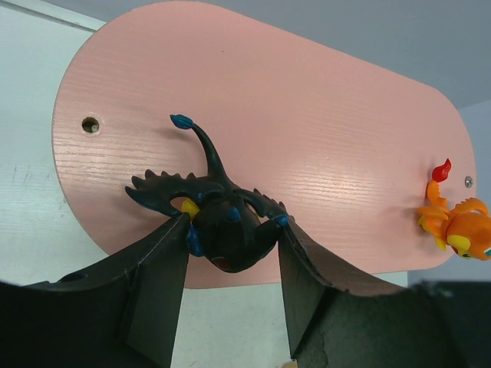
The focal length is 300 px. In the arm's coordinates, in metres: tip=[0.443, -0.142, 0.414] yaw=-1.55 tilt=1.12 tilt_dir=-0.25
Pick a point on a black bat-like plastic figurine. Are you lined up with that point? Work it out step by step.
Black bat-like plastic figurine: at (227, 234)
Going straight down, the gripper lands at: (233, 222)
Offset right in the image ≈ -0.008 m
Offset up in the image ≈ -0.006 m
Image right, in the arm's axes = (cos(yaw), sin(yaw)) = (cos(-1.55), sin(-1.55)) = (0.021, -1.000)
Image up, in the arm's axes = (-sin(yaw), cos(yaw)) = (1.000, 0.021)
Move = offset right × image right + offset up × image up = -0.008 × (0.021, -1.000) + (-0.006) × (1.000, 0.021) = (-0.006, 0.008) m
Goal = tip + move = (0.443, -0.142) + (-0.006, 0.008) = (0.437, -0.134) m
Length of the move = √((-0.006)² + 0.008²) = 0.010 m
Lined up (within 0.02 m)? 0.010 < 0.02, so yes
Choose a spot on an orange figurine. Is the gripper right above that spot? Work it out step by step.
Orange figurine: at (461, 228)
Going straight down, the gripper lands at: (233, 222)
Offset right in the image ≈ 0.203 m
Offset up in the image ≈ 0.002 m
Image right, in the arm's axes = (cos(yaw), sin(yaw)) = (cos(-1.55), sin(-1.55)) = (0.021, -1.000)
Image up, in the arm's axes = (-sin(yaw), cos(yaw)) = (1.000, 0.021)
Move = offset right × image right + offset up × image up = 0.203 × (0.021, -1.000) + 0.002 × (1.000, 0.021) = (0.006, -0.203) m
Goal = tip + move = (0.443, -0.142) + (0.006, -0.203) = (0.449, -0.345) m
Length of the move = √(0.006² + (-0.203)²) = 0.203 m
Lined up (within 0.02 m)? 0.203 ≥ 0.02, so no
